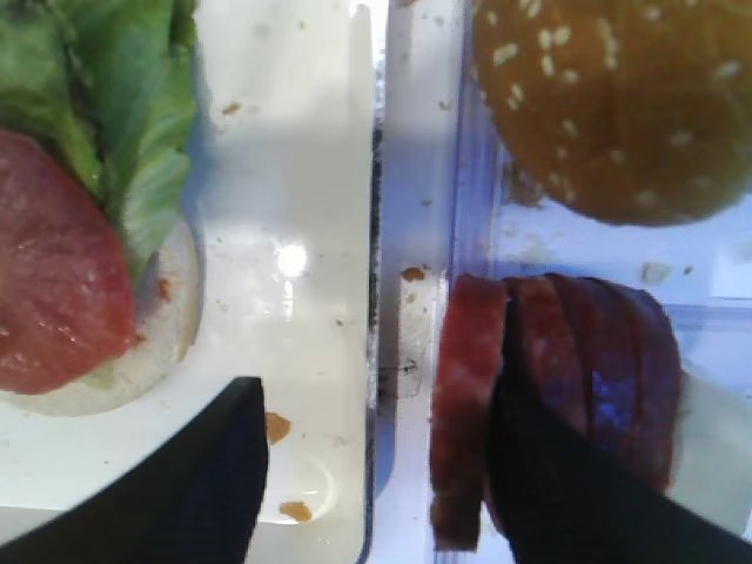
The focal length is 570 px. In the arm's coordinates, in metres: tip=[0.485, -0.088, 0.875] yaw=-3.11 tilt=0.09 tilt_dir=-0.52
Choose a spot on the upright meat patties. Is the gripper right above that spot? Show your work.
Upright meat patties: at (469, 401)
Spot straight below the gripper: (392, 309)
Error right in the image: about 0.018 m
Error up in the image: about 0.008 m (measured in the arm's xy plane; from this camera angle, the point appears below the landing spot)
Image right, in the arm's axes = (cos(yaw), sin(yaw)) = (cos(-3.11), sin(-3.11)) = (-1.000, -0.032)
Image up, in the arm's axes = (-sin(yaw), cos(yaw)) = (0.032, -1.000)
Move = error right * image right + error up * image up = 0.018 * (-1.000, -0.032) + 0.008 * (0.032, -1.000) = (-0.018, -0.009) m
New position = tip + move = (0.485, -0.088) + (-0.018, -0.009) = (0.467, -0.097) m
Length of the move = sqrt((-0.018)^2 + (-0.009)^2) = 0.02012 m
Lined up (within 0.02 m)? 0.02012 >= 0.02, so no
